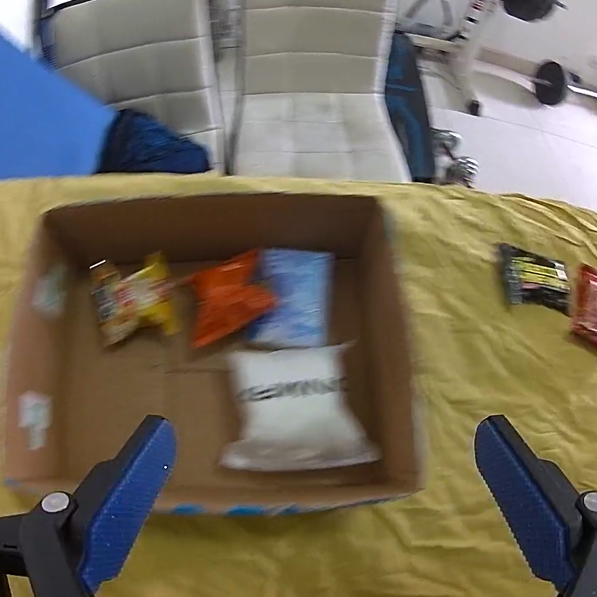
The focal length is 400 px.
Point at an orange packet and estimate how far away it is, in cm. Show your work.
Position in the image: (227, 299)
Edges: (212, 266), (238, 331)
Span in pixels = √((238 - 212)² + (331 - 266)²) = 70 px
Physical span ≈ 6.6 cm
Distance = focal length × physical span / span in pixels = 400 × 6.6 / 70 = 37.7 cm
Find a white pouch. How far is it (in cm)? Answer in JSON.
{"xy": [294, 410], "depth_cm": 30.9}
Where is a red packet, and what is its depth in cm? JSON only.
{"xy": [596, 307], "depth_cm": 43.0}
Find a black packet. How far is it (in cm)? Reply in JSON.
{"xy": [532, 274], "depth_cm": 44.6}
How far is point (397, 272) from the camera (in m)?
0.315
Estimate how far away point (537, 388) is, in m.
0.405
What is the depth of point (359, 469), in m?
0.350
